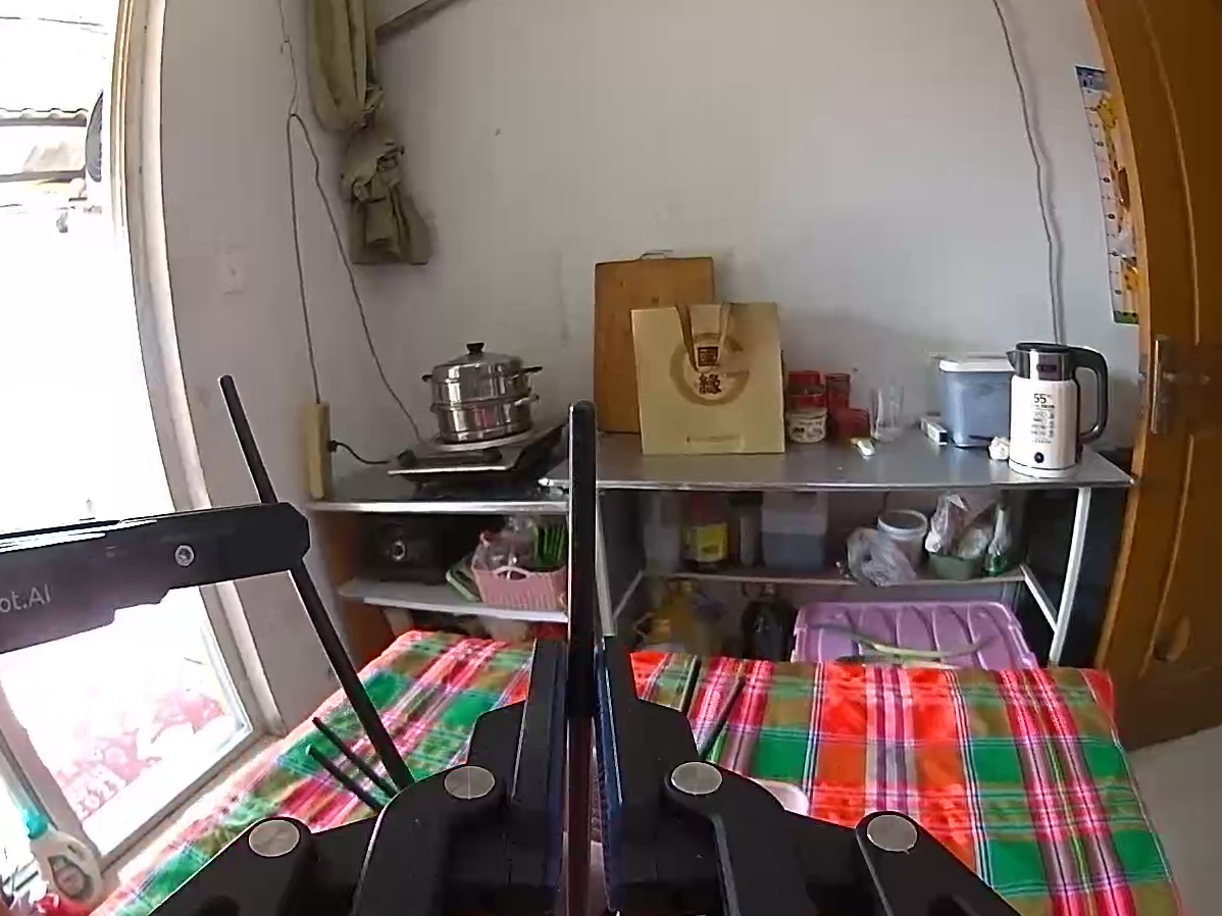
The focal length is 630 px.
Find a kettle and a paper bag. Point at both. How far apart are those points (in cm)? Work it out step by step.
Kettle: at (1045, 397), depth ≈ 87.6 cm
Paper bag: at (705, 359), depth ≈ 126.2 cm
Gap in the image plane ≈ 57.7 cm
Depth gap = 126.2 − 87.6 = 38.6 cm
Total distance = √(gap in the image plane² + depth gap²) = √(57.7² + 38.6²) = 69.4 cm
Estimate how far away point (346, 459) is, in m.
1.589
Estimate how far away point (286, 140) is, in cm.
128.3
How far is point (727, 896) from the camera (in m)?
0.058
